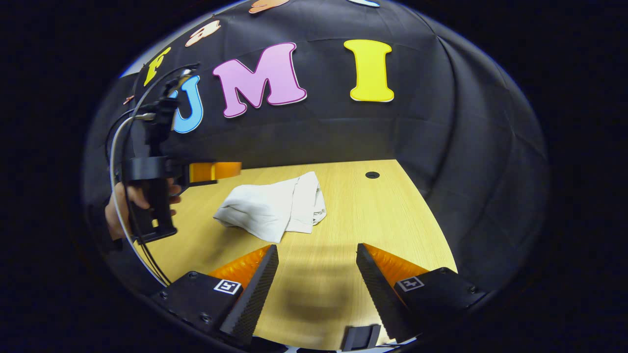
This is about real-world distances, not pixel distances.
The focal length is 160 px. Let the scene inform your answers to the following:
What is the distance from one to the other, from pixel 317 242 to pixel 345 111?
1.610ft

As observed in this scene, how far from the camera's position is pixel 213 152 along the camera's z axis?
69.1 centimetres

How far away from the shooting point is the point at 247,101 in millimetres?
497

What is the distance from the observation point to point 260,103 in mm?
503

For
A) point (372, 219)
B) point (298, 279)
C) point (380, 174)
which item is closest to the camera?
point (298, 279)

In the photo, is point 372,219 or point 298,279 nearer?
point 298,279

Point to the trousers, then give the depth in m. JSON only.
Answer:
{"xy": [274, 206], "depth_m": 0.435}

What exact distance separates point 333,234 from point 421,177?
0.549 meters

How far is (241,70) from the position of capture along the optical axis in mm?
396

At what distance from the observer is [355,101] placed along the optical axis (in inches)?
18.77

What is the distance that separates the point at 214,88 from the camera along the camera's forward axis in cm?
44.5

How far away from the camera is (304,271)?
0.270 m

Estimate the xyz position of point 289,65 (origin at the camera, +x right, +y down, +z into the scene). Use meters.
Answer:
(-0.086, -0.443, 0.393)

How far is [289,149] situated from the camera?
65.6cm

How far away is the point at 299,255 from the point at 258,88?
616mm

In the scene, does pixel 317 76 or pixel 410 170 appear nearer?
pixel 317 76

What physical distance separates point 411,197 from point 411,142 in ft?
1.002

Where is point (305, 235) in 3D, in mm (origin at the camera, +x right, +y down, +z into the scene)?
(-23, 153, 362)
